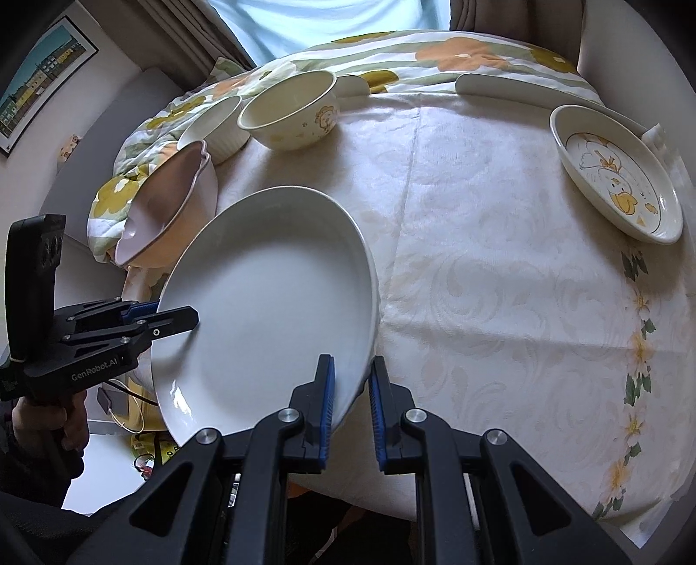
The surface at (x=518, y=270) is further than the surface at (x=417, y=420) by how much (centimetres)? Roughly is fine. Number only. 8
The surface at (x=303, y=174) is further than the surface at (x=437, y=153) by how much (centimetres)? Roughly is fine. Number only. 3
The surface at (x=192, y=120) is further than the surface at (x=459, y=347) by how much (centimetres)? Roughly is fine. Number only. 56
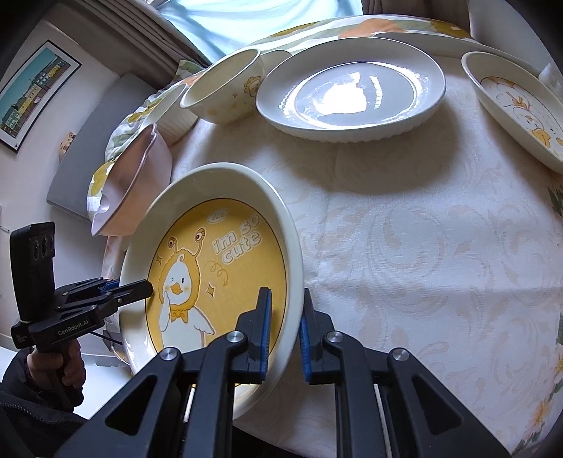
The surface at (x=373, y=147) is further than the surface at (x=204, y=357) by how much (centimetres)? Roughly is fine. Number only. 7
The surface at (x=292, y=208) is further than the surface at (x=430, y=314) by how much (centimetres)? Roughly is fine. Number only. 6
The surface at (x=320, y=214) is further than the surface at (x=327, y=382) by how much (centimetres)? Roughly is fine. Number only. 7
